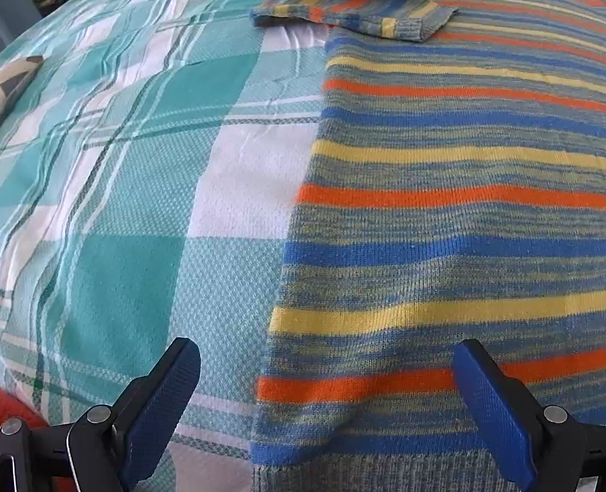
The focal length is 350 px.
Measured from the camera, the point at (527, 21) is 8.3 in away.
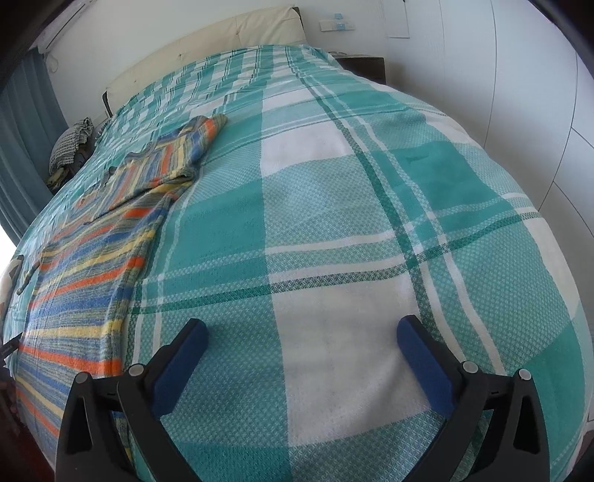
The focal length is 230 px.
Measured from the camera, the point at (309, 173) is 6.2 in away.
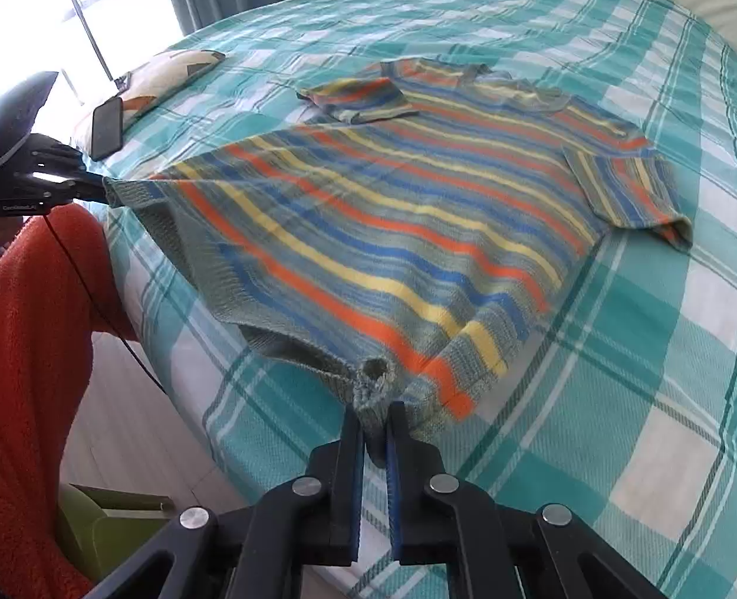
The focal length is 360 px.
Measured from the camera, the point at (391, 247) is 11.5 in away.
